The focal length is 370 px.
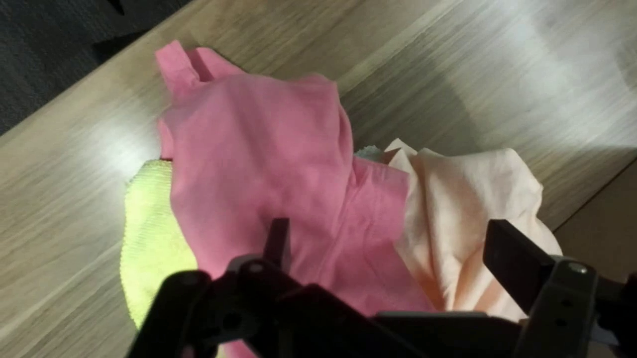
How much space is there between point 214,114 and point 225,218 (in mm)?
50

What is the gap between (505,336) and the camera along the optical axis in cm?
8.8

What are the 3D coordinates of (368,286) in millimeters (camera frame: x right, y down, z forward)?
(22, 47, 163)

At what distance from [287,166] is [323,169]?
16 millimetres

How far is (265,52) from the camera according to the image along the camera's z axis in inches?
10.99

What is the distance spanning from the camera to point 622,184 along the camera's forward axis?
32.4cm

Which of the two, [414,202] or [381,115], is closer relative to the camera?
[414,202]

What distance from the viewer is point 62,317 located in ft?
0.913

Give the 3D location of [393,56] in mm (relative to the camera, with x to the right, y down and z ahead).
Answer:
(60, -101, 294)

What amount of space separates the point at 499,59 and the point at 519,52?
0.019 m

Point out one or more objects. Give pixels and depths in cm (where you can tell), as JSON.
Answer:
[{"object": "pink cloth", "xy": [268, 148], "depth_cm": 16.4}, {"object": "greyish scrap", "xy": [369, 153]}, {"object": "peach cloth", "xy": [463, 199], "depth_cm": 19.2}]

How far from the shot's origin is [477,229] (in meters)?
0.189

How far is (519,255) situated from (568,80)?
0.262 metres

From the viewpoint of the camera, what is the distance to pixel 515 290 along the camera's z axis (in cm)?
13.6

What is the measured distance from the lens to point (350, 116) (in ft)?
0.965

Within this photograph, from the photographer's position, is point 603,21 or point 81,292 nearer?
point 81,292

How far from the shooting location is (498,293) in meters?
0.190

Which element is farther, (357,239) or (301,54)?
(301,54)
